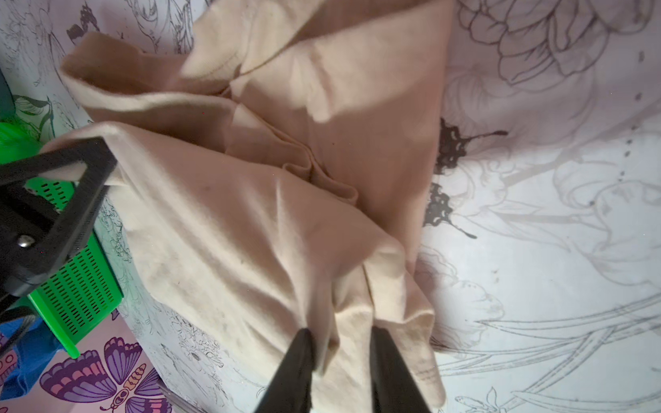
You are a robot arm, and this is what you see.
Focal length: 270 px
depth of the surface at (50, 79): 31.1 centimetres
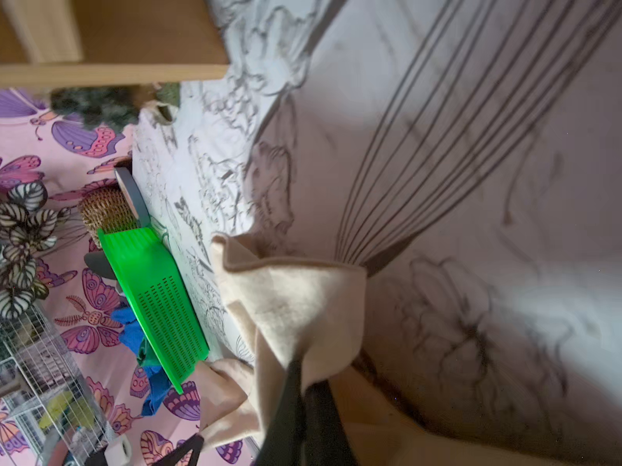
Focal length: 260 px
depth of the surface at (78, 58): 8.6 centimetres
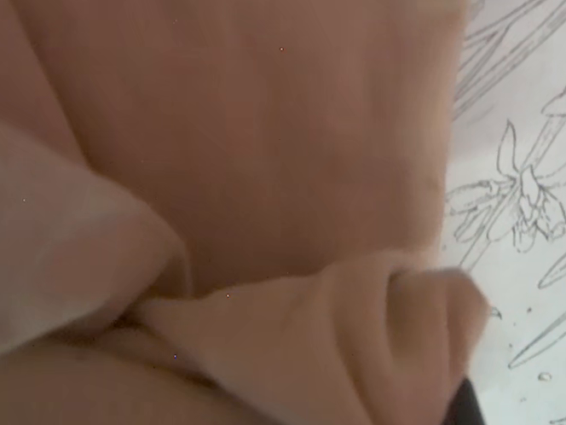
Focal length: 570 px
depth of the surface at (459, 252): 15.2 centimetres
